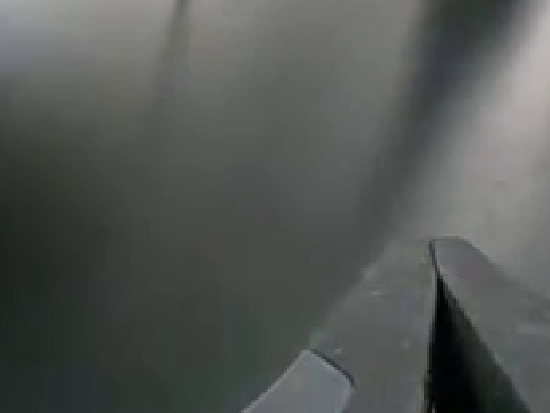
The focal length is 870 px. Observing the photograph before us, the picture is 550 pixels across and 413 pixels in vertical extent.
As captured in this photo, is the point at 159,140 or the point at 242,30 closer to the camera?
the point at 159,140

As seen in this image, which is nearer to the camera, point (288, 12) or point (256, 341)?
point (256, 341)

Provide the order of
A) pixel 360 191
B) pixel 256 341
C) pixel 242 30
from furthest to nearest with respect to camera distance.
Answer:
pixel 242 30 > pixel 360 191 > pixel 256 341

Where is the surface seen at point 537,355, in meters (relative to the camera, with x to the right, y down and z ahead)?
(0.022, 0.013, 0.073)

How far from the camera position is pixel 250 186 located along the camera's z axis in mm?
407

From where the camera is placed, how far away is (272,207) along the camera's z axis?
0.399m

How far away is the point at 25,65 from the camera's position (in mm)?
448

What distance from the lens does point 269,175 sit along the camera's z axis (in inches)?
16.30

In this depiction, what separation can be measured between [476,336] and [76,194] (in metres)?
0.331

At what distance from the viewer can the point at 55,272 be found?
0.362 metres

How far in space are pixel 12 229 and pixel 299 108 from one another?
15.4cm

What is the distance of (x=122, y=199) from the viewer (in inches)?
15.49

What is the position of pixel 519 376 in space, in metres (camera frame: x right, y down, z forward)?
(0.020, 0.014, 0.070)

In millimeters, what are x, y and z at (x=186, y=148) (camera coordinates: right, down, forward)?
(-41, -28, 420)

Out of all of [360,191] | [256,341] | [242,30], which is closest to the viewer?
[256,341]

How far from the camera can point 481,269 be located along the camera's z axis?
0.093 m

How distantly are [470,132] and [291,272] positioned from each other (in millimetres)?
138

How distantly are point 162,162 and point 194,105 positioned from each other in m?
0.044

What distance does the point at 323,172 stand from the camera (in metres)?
0.418

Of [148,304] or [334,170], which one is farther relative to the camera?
[334,170]

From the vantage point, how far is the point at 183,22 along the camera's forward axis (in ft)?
1.599

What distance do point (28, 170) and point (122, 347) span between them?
0.104 meters

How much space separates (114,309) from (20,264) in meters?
0.044
